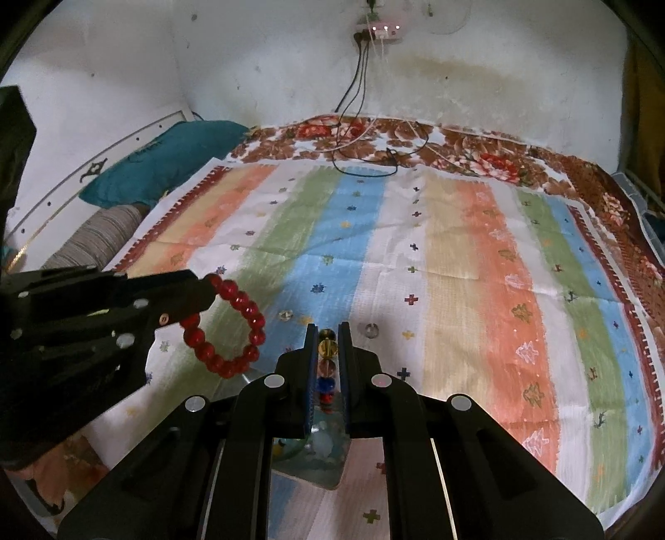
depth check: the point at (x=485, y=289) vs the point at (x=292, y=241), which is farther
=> point at (x=292, y=241)
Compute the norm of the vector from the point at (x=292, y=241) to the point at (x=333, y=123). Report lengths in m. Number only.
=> 0.667
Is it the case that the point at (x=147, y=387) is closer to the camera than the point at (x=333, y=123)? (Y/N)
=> Y
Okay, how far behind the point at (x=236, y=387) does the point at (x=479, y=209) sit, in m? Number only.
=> 0.241
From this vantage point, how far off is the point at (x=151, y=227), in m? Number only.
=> 0.582
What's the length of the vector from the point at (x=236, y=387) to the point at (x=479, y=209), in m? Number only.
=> 0.597
